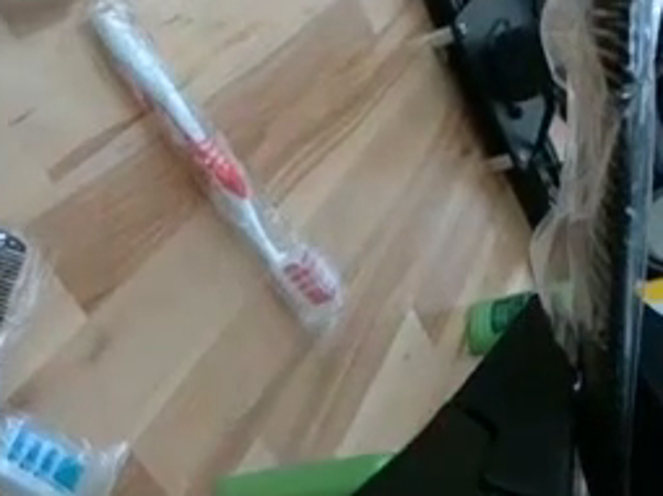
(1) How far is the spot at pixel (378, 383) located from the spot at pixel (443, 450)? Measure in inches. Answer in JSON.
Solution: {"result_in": 15.3}
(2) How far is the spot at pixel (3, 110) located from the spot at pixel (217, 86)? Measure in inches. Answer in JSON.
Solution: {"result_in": 4.3}
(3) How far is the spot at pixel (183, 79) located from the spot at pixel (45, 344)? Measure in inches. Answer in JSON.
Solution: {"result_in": 5.3}
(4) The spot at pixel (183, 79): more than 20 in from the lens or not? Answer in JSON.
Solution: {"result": false}
